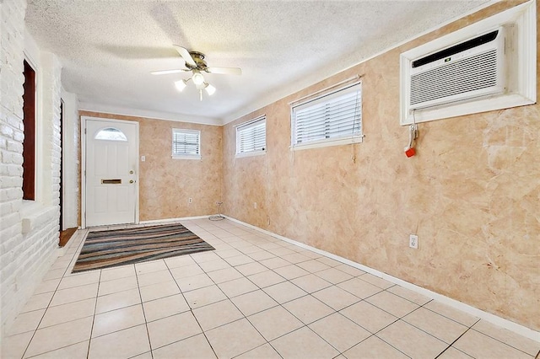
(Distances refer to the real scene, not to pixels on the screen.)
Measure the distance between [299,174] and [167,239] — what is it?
2387 millimetres

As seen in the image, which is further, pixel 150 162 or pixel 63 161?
pixel 150 162

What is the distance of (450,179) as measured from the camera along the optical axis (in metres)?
2.00

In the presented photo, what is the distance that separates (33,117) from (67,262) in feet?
5.55

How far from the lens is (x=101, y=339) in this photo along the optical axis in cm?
156

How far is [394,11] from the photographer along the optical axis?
2055 millimetres

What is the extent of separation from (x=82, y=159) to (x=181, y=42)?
357 centimetres

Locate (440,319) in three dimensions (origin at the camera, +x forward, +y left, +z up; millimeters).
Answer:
(1812, -1283, -1055)

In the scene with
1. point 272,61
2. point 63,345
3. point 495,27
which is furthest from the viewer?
point 272,61

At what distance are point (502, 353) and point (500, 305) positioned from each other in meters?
0.39

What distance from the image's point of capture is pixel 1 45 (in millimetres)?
1584

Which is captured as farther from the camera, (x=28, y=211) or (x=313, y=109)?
(x=313, y=109)

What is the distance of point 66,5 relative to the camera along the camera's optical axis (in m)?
1.97

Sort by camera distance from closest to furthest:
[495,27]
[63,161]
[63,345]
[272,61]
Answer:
[63,345]
[495,27]
[272,61]
[63,161]

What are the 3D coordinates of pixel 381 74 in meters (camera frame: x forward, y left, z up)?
(2.51, -1.16, 1.09)

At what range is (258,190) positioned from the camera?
4625 millimetres

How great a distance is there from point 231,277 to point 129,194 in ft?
12.0

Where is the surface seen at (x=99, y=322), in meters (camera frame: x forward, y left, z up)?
(1.74, 1.23, -1.03)

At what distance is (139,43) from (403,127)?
2.81 meters

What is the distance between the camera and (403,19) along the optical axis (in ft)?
7.11

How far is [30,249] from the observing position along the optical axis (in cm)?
214

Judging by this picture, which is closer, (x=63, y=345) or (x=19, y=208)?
(x=63, y=345)

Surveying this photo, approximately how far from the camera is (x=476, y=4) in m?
1.84
